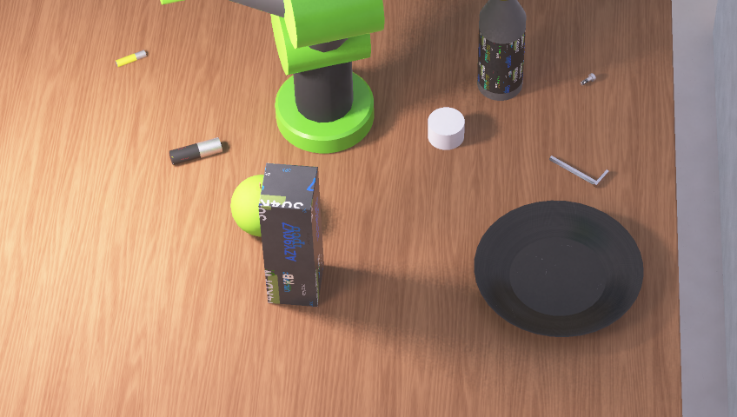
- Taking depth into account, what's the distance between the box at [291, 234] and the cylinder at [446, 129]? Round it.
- Roughly 0.4 meters in a straight line.
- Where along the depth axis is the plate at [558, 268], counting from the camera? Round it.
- Roughly 2.8 meters from the viewpoint.
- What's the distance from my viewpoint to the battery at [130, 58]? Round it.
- 3.0 meters or so.
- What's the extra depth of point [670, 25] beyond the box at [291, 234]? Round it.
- Point [670, 25] is farther by 0.4 meters.
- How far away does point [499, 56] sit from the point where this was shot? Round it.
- Maybe 2.9 meters.
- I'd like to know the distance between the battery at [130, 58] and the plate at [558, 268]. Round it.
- About 0.7 meters.
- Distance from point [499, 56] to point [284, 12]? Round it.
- Just about 0.4 meters.
